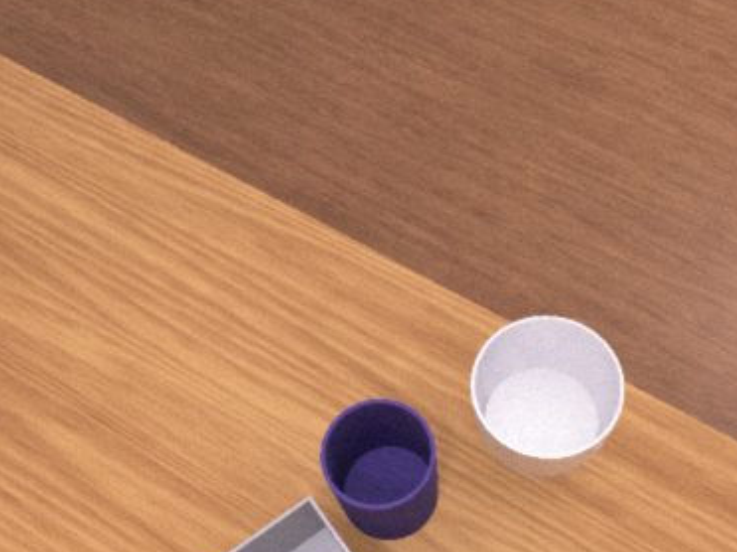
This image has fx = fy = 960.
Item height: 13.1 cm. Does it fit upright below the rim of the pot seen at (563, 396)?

no

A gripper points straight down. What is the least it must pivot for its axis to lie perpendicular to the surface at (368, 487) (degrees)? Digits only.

0

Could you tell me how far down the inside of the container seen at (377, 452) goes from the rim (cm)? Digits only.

9.5

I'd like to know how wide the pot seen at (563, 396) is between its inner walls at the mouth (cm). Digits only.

11.0

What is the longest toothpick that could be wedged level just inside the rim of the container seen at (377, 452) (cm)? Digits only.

7.6

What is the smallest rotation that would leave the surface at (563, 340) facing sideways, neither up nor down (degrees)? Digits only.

4

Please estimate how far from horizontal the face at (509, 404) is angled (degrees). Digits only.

0

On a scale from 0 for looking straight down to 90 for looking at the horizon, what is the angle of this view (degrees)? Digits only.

29

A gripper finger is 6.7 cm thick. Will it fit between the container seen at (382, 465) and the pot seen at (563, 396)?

no

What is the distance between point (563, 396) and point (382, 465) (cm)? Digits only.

16.2

